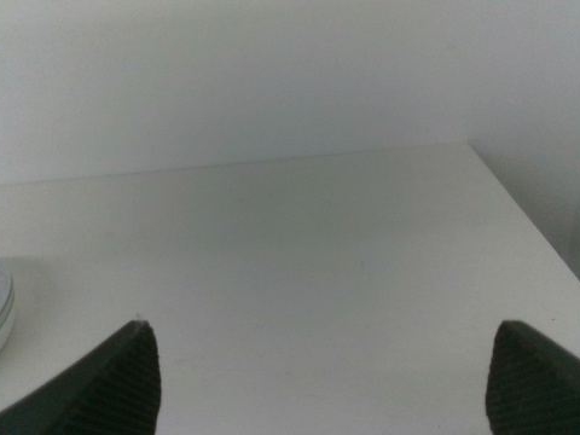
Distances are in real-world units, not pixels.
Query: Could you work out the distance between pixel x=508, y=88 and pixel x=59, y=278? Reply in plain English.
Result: Straight-line distance, pixel x=508, y=88 to pixel x=59, y=278: 19.8 in.
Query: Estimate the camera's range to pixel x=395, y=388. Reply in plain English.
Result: The scene depth at pixel x=395, y=388 is 12.8 in.
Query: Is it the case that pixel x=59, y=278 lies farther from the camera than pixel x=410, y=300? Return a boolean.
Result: True
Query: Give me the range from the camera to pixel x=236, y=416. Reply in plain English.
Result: Pixel x=236, y=416 is at a depth of 12.6 in.
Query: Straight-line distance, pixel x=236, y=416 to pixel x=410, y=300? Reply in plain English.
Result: The direct distance between pixel x=236, y=416 and pixel x=410, y=300 works out to 6.0 in.
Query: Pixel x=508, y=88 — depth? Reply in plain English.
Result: From the viewpoint of this photo, pixel x=508, y=88 is 24.2 in away.
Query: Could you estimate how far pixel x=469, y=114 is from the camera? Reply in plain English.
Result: Pixel x=469, y=114 sits 24.8 in from the camera.
